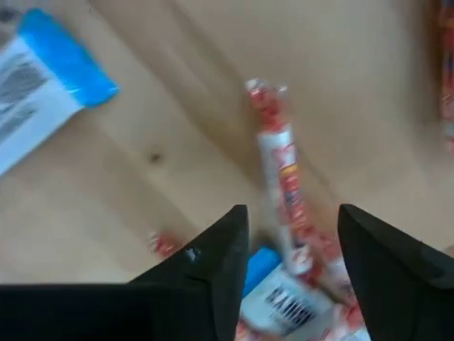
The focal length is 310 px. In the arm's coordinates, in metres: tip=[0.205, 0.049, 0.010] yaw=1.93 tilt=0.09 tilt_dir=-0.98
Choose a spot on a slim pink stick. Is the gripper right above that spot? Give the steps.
Slim pink stick: pixel (282, 189)
Where the gripper would land: (303, 197)
Offset right in the image ≈ -0.008 m
Offset up in the image ≈ 0.004 m
Image right, in the arm's axes = (cos(yaw), sin(yaw)) = (cos(1.93), sin(1.93)) = (-0.352, 0.936)
Image up, in the arm's axes = (-sin(yaw), cos(yaw)) = (-0.936, -0.352)
Move = offset right × image right + offset up × image up = -0.008 × (-0.352, 0.936) + 0.004 × (-0.936, -0.352) = (-0.001, -0.009) m
Goal = tip + move = (0.205, 0.049) + (-0.001, -0.009) = (0.204, 0.040) m
Distance to move = √((-0.001)² + (-0.009)²) = 0.009 m
Lined up (within 0.02 m)? 0.009 < 0.02, so yes
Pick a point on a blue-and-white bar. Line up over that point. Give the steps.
Blue-and-white bar: pixel (279, 308)
Where the gripper would land: (303, 197)
Offset right in the image ≈ -0.008 m
Offset up in the image ≈ -0.053 m
Image right, in the arm's axes = (cos(yaw), sin(yaw)) = (cos(1.93), sin(1.93)) = (-0.352, 0.936)
Image up, in the arm's axes = (-sin(yaw), cos(yaw)) = (-0.936, -0.352)
Move = offset right × image right + offset up × image up = -0.008 × (-0.352, 0.936) + (-0.053) × (-0.936, -0.352) = (0.052, 0.011) m
Goal = tip + move = (0.205, 0.049) + (0.052, 0.011) = (0.257, 0.060) m
Distance to move = √(0.052² + 0.011²) = 0.053 m
Lined up before the move (within 0.02 m)? 0.053 ≥ 0.02, so no
